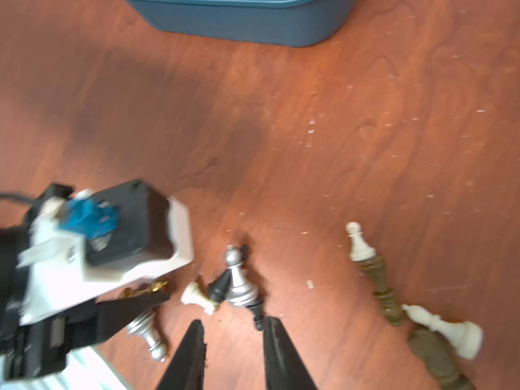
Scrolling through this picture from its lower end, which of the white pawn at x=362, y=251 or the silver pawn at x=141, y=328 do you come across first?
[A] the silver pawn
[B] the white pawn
[A] the silver pawn
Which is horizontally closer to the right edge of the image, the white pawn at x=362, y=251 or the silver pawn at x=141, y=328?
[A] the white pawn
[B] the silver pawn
[A] the white pawn
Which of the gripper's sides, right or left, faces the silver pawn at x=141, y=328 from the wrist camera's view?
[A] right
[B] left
[B] left
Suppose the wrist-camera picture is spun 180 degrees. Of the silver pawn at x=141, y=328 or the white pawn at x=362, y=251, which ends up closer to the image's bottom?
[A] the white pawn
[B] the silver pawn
[A] the white pawn
